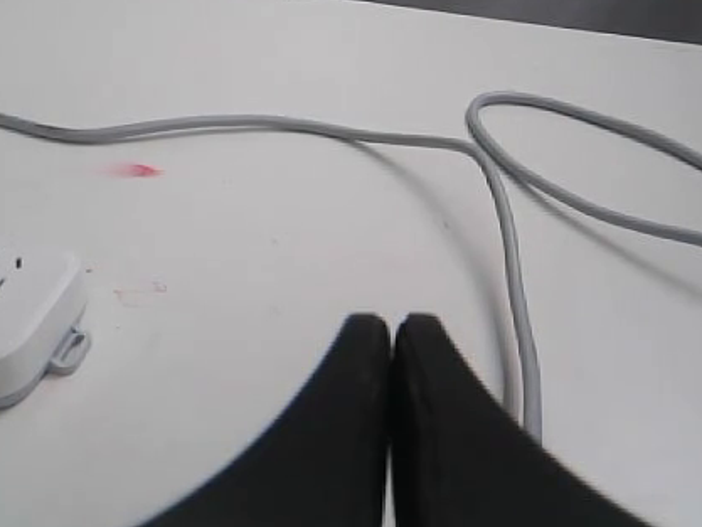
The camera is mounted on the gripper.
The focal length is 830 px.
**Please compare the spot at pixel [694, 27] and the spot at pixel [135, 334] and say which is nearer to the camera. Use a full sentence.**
Weighing the spot at pixel [694, 27] against the spot at pixel [135, 334] for camera distance, the nearer is the spot at pixel [135, 334].

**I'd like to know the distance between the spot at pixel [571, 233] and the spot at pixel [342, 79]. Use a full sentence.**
In the real scene, the spot at pixel [571, 233] and the spot at pixel [342, 79] are separated by 20.5 centimetres, point to point.

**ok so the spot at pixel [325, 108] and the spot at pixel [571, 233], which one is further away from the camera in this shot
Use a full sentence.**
In terms of distance to the camera, between the spot at pixel [325, 108] and the spot at pixel [571, 233] the larger belongs to the spot at pixel [325, 108].

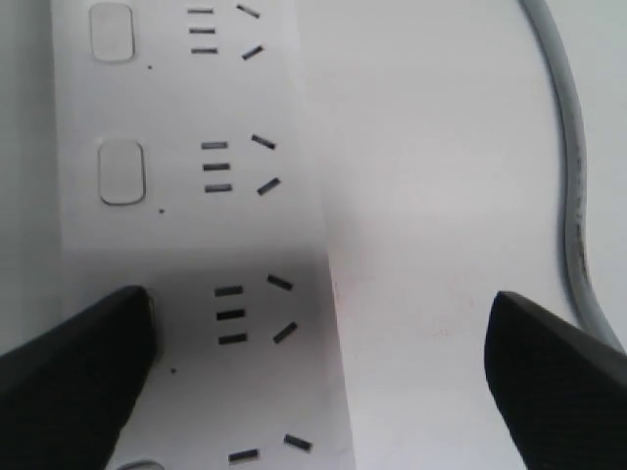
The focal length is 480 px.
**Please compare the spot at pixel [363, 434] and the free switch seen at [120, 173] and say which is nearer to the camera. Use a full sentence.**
Weighing the spot at pixel [363, 434] against the free switch seen at [120, 173] for camera distance, the nearer is the free switch seen at [120, 173].

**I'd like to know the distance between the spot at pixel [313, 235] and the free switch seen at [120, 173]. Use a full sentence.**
In the real scene, the spot at pixel [313, 235] and the free switch seen at [120, 173] are separated by 5.2 centimetres, point to point.

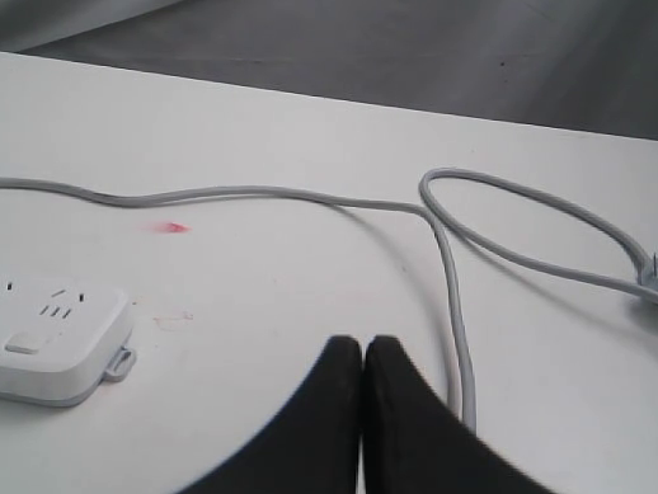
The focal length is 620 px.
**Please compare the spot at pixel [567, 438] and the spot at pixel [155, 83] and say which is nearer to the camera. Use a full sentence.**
Weighing the spot at pixel [567, 438] against the spot at pixel [155, 83] for camera distance, the nearer is the spot at pixel [567, 438].

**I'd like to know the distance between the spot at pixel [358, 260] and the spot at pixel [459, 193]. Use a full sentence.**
In the real scene, the spot at pixel [358, 260] and the spot at pixel [459, 193] are separated by 13.9 centimetres, point to point.

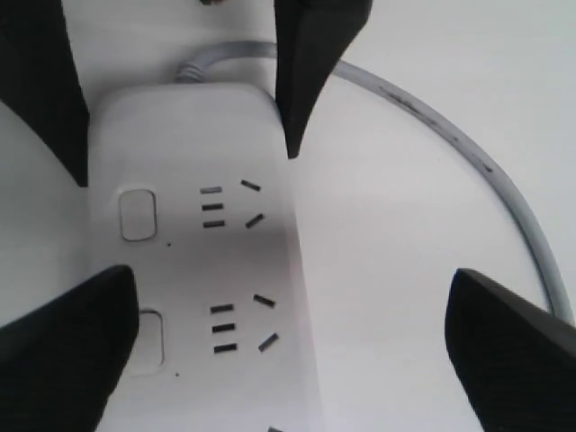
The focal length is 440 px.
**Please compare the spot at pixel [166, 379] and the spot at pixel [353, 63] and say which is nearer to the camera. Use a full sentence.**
Weighing the spot at pixel [166, 379] against the spot at pixel [353, 63] for camera distance, the nearer is the spot at pixel [166, 379].

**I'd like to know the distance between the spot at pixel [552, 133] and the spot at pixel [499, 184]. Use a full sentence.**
In the real scene, the spot at pixel [552, 133] and the spot at pixel [499, 184] are separated by 4.4 centimetres, point to point.

